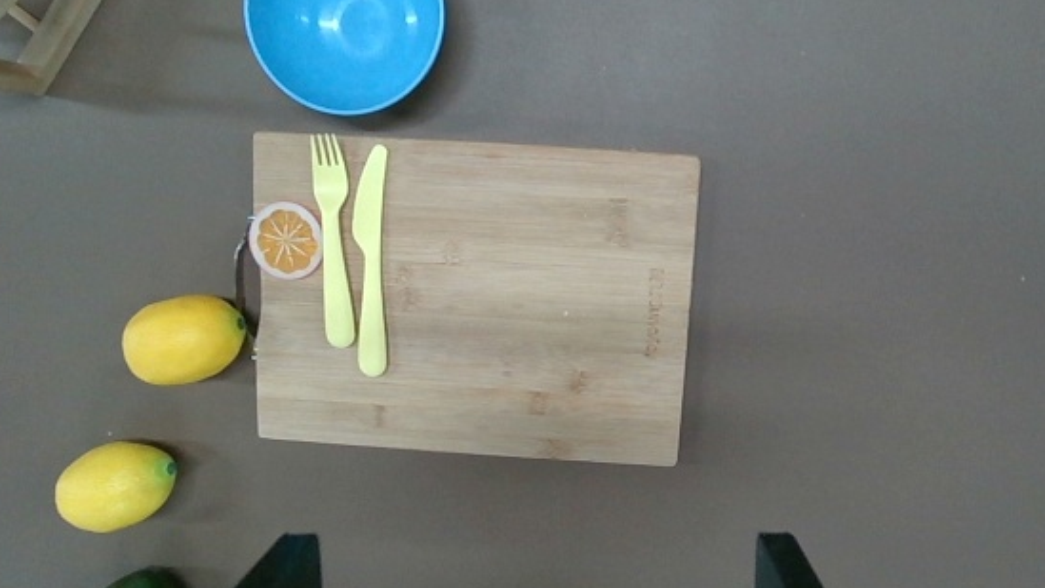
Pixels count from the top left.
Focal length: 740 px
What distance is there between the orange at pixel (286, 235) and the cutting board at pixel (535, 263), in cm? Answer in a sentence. The direct distance between the orange at pixel (286, 235) and the cutting board at pixel (535, 263) works out to 18.7 cm.
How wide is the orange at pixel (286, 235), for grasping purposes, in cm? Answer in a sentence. A grasp on the orange at pixel (286, 235) requires a jaw opening of about 5.4 cm.
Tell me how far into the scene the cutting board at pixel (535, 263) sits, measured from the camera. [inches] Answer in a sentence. The z-distance from the camera to the cutting board at pixel (535, 263) is 21.5 in.
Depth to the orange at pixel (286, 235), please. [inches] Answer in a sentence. Relative to the camera, the orange at pixel (286, 235) sits at a depth of 21.5 in.
